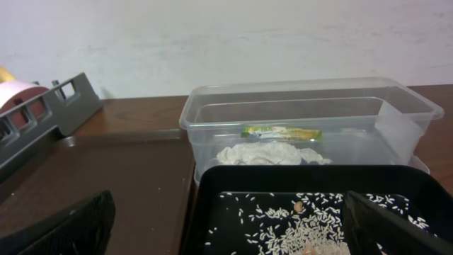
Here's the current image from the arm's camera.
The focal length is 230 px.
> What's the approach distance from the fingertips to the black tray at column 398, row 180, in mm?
160 mm along the approach axis.
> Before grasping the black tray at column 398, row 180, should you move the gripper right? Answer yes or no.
Yes
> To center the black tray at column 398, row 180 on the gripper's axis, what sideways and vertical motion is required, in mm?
It's 217 mm right and 108 mm down.
